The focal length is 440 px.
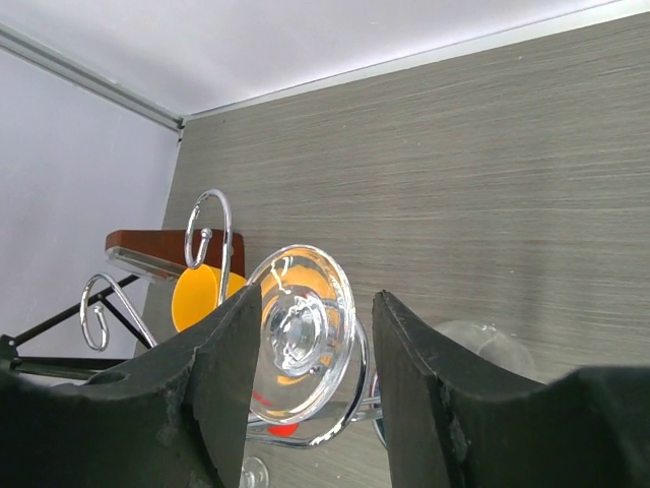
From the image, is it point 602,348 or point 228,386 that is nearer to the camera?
point 228,386

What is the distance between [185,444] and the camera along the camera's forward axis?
67mm

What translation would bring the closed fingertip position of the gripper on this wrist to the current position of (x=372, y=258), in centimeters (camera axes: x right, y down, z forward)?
(6.4, 0.1, 41.3)

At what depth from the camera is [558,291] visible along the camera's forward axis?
0.424 metres

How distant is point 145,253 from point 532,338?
1.573 feet

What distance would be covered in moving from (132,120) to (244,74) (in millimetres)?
302

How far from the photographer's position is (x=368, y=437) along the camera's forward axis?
0.510m

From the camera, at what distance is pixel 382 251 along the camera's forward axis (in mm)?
555

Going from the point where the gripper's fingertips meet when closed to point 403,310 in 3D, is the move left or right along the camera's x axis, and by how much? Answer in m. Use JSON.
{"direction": "right", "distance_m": 0.025}

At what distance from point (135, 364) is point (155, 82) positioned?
2.786 feet

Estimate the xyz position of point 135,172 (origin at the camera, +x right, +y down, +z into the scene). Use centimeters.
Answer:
(-38.9, -14.7, 89.6)

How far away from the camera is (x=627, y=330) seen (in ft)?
1.260

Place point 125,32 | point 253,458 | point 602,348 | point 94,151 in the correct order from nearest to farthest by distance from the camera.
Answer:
point 602,348 → point 253,458 → point 125,32 → point 94,151

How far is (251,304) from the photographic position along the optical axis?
12.7cm

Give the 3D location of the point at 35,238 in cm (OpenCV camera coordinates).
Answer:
(-50.7, -1.0, 75.9)

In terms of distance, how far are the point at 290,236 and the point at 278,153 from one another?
150 millimetres

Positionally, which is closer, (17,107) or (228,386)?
(228,386)

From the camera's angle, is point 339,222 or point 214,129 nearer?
point 339,222

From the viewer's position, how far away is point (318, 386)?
0.159 metres

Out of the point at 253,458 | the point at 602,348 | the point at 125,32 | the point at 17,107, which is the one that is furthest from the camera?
the point at 17,107

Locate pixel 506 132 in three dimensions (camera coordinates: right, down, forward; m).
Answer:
(0.203, -0.125, 0.492)

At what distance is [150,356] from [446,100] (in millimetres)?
538

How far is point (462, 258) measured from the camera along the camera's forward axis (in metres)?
0.490

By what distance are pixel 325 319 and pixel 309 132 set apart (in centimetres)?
55.5

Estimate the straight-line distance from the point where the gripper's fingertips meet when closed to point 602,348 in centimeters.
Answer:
35.9

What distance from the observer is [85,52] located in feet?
2.454

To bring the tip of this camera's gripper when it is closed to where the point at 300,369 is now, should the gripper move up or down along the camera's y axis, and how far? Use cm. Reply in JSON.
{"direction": "down", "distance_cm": 3.0}
